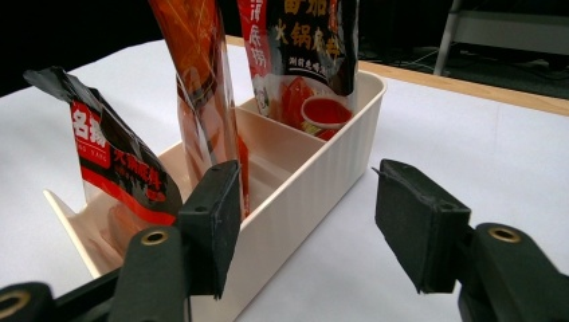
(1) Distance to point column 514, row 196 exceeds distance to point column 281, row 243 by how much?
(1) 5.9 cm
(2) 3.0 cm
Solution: 1
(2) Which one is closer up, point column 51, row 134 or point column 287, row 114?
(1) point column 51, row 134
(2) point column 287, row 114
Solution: 2
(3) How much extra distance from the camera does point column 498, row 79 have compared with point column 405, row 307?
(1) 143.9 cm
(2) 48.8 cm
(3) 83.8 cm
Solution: 1
